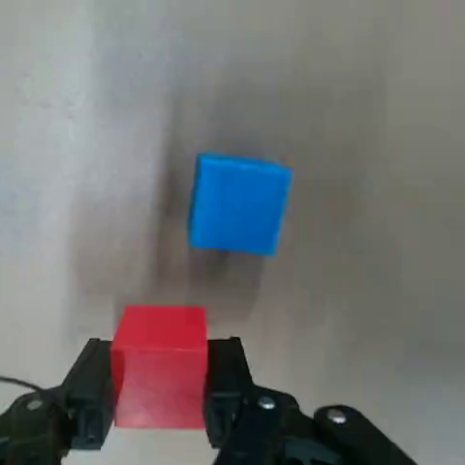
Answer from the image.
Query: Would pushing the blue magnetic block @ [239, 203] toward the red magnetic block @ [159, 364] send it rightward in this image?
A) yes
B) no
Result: B
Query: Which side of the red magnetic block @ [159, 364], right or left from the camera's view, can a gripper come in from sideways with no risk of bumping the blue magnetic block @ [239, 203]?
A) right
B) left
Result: B
